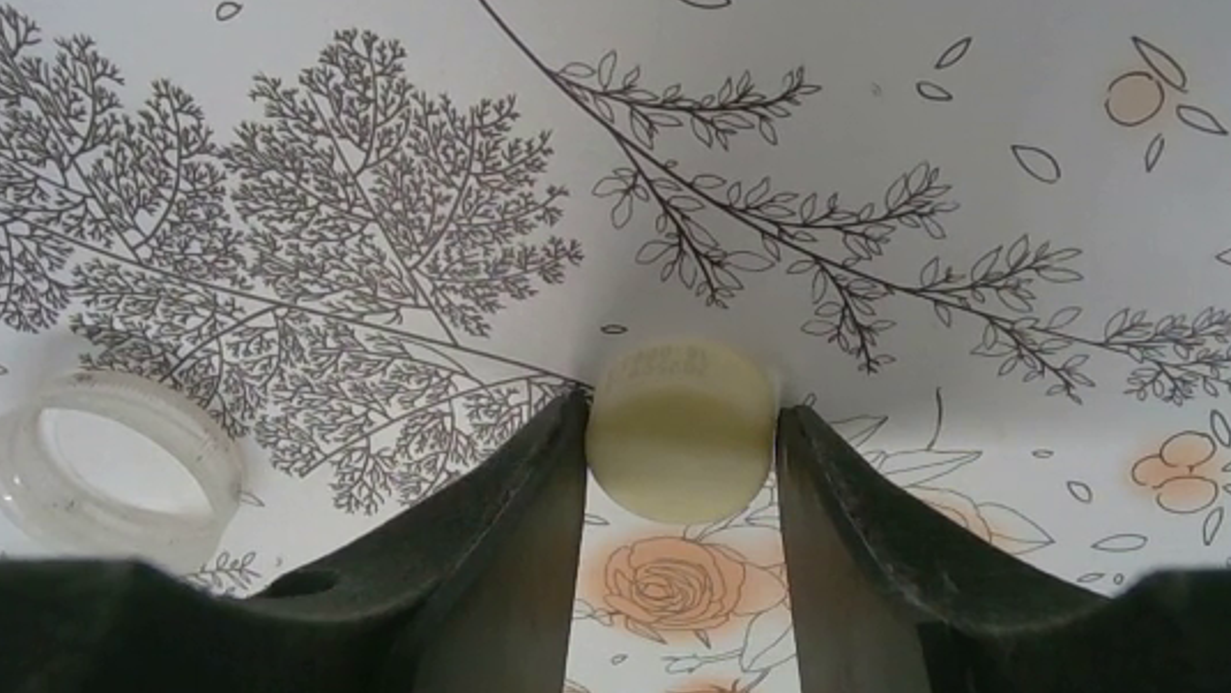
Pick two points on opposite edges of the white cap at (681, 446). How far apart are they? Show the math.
True size: about 3.0 cm
Opposite edges: (681, 341), (681, 523)
Apparent size = 523 - 341 = 182 px
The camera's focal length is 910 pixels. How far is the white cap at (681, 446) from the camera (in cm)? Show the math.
Distance = focal length * true size / apparent size = 910 * 3.0 / 182 = 15.0 cm
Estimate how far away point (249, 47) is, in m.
0.124
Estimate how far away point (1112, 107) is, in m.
0.118
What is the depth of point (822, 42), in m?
0.117
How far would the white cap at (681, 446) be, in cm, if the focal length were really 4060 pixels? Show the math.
Distance = focal length * true size / apparent size = 4060 * 3.0 / 182 = 66.9 cm
